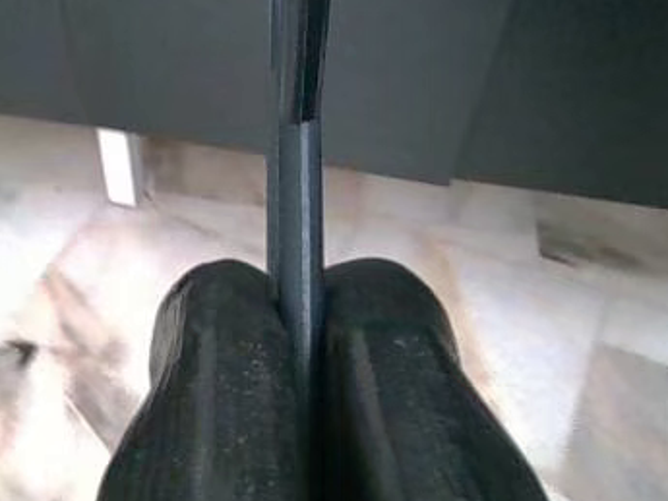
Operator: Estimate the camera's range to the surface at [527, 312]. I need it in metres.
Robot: 0.966 m
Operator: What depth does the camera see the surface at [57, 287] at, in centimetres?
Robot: 92.7 cm
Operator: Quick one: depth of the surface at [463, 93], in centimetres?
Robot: 71.5 cm
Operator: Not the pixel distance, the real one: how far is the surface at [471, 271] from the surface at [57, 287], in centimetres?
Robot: 50.5 cm
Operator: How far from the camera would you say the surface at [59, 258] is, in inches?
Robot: 37.4 in
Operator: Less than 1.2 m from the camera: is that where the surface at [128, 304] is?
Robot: yep
